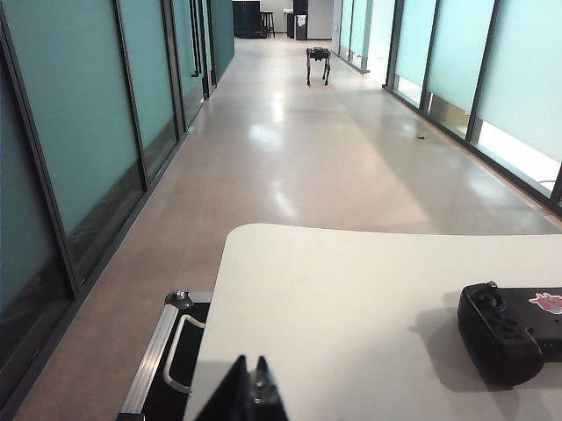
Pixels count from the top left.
Input: how far to the remote control from the fingertips
Output: roughly 34.9cm
